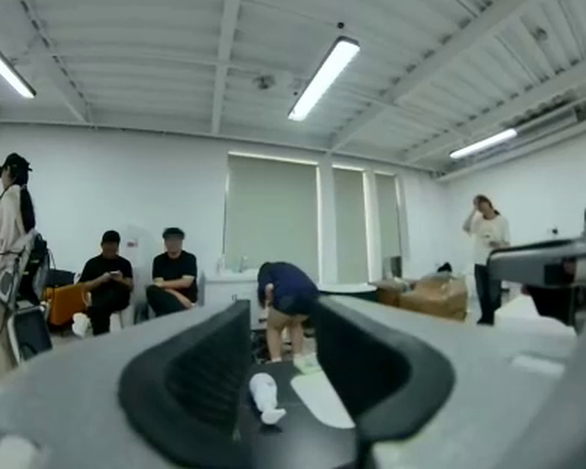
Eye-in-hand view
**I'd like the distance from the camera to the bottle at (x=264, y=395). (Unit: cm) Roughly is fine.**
56

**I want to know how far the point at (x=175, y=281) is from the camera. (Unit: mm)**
2100

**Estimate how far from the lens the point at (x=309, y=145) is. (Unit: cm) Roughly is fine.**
330

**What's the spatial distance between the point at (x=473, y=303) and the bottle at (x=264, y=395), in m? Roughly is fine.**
4.07

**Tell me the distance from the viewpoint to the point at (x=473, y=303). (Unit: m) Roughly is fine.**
3.24

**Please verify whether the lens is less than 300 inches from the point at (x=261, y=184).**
Yes

